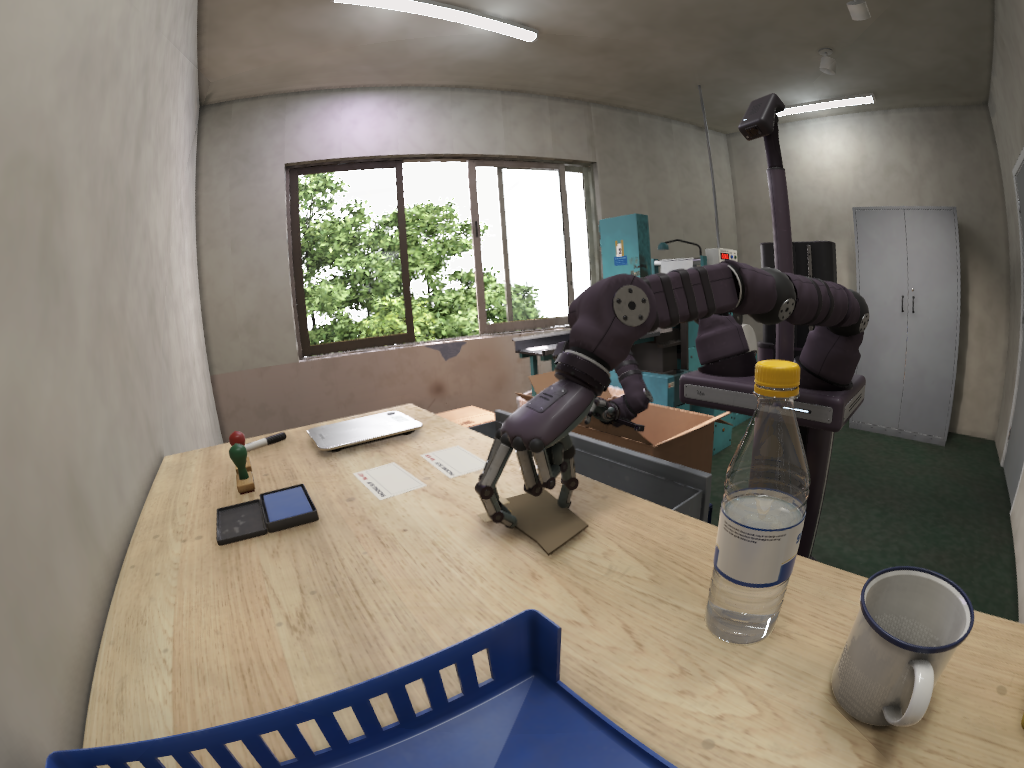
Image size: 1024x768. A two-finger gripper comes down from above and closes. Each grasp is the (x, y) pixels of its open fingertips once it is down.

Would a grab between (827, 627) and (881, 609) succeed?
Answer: No

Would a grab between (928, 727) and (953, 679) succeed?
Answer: No

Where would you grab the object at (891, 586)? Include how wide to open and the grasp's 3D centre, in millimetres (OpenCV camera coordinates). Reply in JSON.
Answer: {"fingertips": [[835, 632], [939, 690]], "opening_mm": 90, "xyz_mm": [232, 171, 167]}

